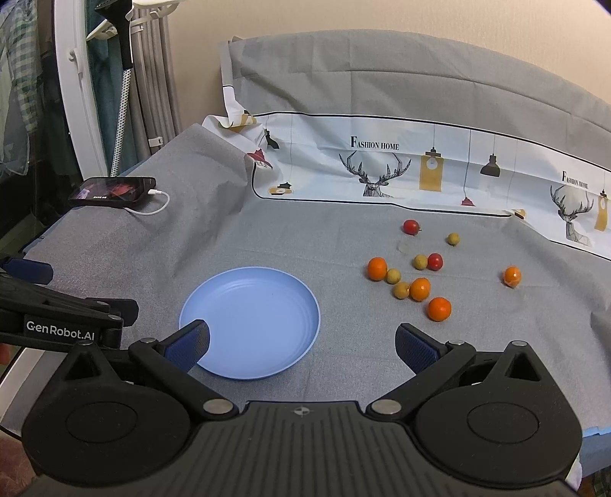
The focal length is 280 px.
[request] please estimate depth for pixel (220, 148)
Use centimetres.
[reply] 54.4 centimetres
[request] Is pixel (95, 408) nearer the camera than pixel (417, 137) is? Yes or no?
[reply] Yes
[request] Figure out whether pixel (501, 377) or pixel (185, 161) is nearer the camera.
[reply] Pixel (501, 377)
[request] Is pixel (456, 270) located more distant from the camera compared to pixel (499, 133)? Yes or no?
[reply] No
